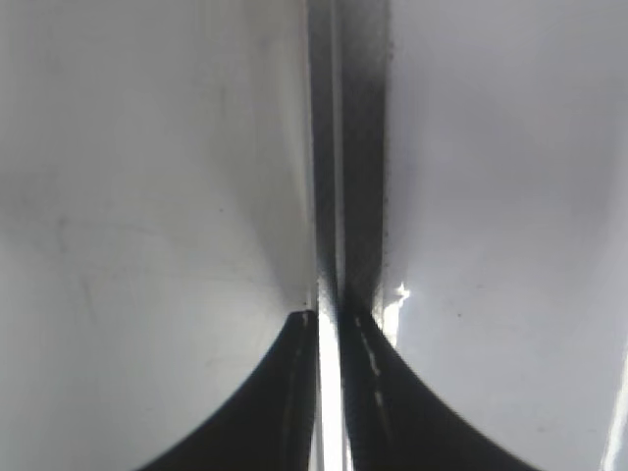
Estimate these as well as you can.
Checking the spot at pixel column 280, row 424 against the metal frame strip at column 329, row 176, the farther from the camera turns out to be the metal frame strip at column 329, row 176.
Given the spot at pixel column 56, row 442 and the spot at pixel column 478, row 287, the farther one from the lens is the spot at pixel column 56, row 442.
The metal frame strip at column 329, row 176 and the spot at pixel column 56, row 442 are 119mm apart.
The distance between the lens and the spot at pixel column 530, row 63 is 103mm.
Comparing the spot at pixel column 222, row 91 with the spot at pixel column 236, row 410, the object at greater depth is the spot at pixel column 222, row 91.
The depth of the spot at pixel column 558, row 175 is 112mm.
